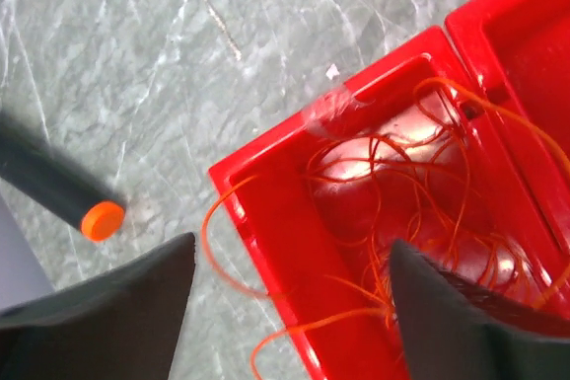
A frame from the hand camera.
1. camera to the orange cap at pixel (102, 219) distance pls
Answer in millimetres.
Roughly 292 millimetres
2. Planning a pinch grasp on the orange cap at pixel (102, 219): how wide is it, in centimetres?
Roughly 3.3 centimetres
